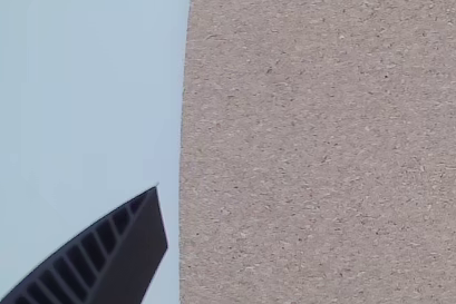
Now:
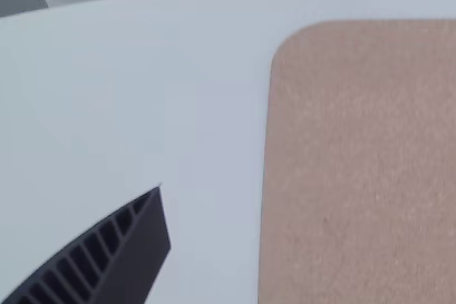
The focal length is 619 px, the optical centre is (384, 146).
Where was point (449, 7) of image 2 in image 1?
out of view
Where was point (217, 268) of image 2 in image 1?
[132, 141]
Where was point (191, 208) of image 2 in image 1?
[101, 61]
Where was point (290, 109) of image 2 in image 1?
out of view
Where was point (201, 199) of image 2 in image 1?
[114, 48]
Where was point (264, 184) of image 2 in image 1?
[193, 22]
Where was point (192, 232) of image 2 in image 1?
[102, 93]
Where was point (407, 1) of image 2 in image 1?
out of view
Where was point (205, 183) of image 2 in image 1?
[120, 26]
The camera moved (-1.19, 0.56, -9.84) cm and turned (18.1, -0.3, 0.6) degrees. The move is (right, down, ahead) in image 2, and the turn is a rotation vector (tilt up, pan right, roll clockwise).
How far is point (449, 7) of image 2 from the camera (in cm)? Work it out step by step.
Match in image 1: out of view, so can't triangulate
Depth by eye ≈ 42.0 cm
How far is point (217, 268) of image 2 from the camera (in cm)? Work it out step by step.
Match in image 1: (132, 141)
Lens distortion: too large to triangulate
Depth by eye ≈ 32.8 cm
